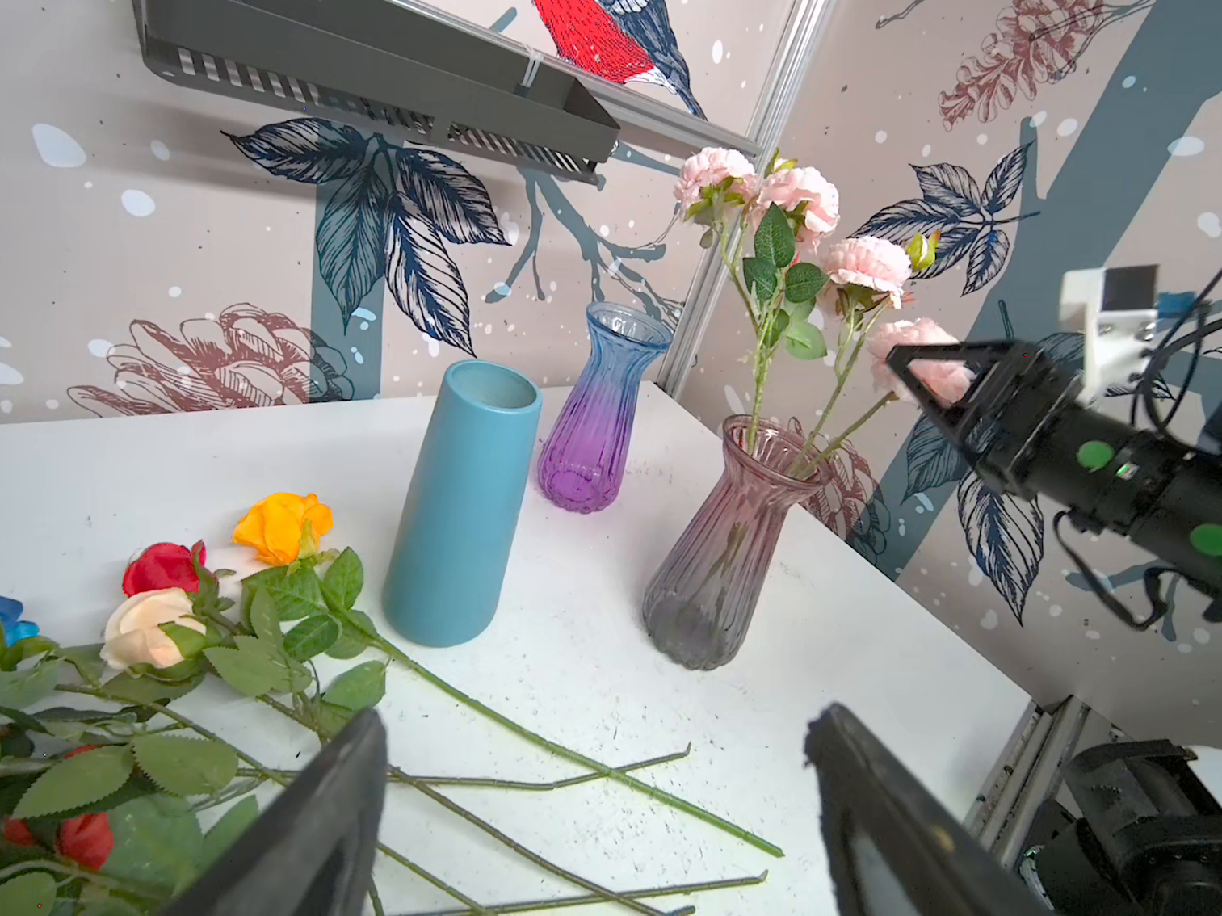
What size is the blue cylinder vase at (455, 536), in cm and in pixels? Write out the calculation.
Physical span ≈ 22.2 cm
Endpoints: (427, 646), (499, 365)
Span in pixels = sqrt((499 - 427)^2 + (646 - 365)^2) = 290 px
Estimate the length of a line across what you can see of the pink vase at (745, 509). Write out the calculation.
Physical span ≈ 22.8 cm
Endpoints: (671, 658), (786, 428)
Span in pixels = sqrt((786 - 671)^2 + (658 - 428)^2) = 257 px
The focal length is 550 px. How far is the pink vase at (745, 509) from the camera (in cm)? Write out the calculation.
Depth = focal length * physical span / span in pixels = 550 * 22.8 / 257 = 48.8 cm
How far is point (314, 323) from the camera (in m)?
0.66
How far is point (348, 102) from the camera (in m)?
0.43
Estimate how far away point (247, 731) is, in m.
0.36
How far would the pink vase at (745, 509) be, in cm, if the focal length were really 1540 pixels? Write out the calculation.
Depth = focal length * physical span / span in pixels = 1540 * 22.8 / 257 = 136.6 cm
